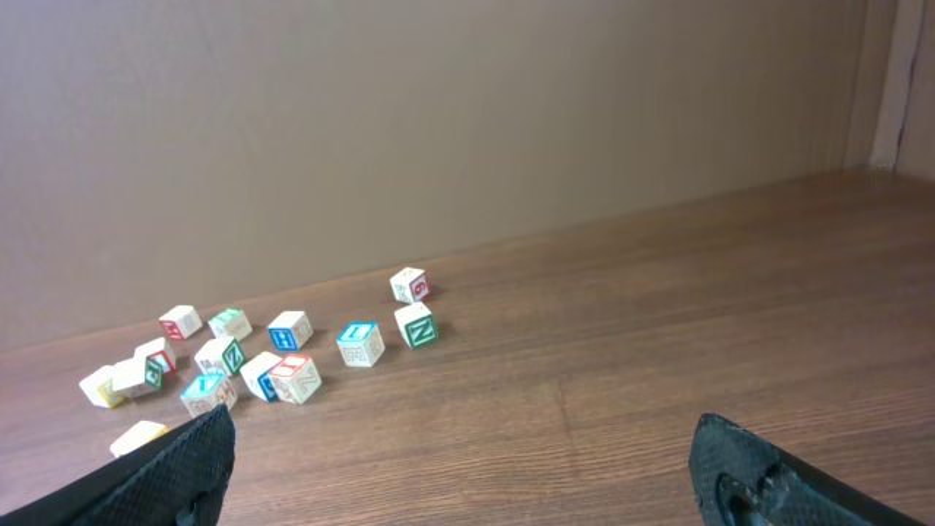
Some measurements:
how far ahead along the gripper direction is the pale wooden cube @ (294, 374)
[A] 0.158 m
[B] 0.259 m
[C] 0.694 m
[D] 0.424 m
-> B
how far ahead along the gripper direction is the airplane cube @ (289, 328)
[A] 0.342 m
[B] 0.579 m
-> A
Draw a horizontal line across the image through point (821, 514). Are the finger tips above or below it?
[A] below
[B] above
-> B
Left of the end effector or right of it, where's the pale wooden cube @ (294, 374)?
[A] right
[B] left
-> B
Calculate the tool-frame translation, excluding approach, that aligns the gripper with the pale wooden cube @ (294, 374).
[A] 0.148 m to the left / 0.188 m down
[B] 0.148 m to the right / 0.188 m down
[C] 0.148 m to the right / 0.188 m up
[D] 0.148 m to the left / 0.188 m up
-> A
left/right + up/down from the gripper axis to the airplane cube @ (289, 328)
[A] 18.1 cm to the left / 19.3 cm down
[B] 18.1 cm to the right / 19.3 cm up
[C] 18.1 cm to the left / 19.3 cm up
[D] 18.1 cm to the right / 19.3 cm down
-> A
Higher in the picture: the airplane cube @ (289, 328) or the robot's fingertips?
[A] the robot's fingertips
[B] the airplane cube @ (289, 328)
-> B
